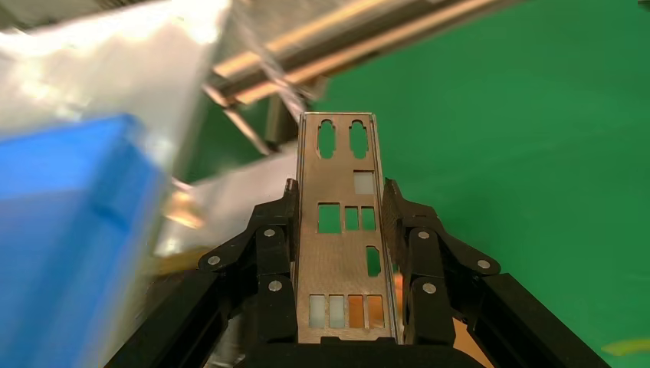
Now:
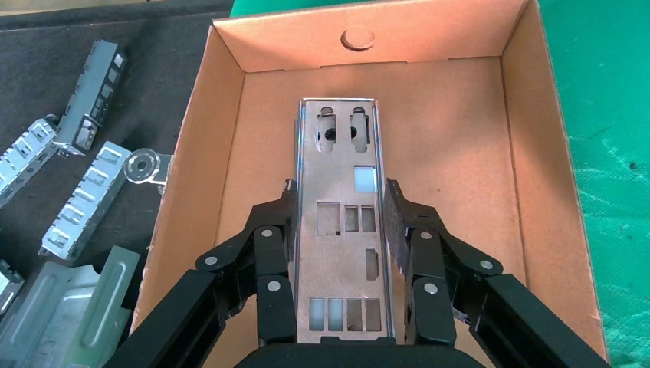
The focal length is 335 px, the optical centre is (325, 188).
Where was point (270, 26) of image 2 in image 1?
hidden
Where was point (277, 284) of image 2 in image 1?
on the gripper
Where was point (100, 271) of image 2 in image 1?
out of view
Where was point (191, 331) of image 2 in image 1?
on the gripper
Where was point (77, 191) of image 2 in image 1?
out of view
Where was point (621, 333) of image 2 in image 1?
out of view
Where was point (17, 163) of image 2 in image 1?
out of view
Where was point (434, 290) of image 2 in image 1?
on the gripper
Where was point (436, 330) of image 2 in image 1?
on the gripper
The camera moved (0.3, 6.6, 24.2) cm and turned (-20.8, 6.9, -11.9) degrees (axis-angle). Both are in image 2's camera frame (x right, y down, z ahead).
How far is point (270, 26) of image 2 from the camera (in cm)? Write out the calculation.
Same point in image 1: hidden, so can't triangulate
Depth by eye: about 20.2 cm
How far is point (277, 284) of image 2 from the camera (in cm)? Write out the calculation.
Same point in image 1: it moves with the camera, so can't triangulate
Depth by eye: about 9.6 cm
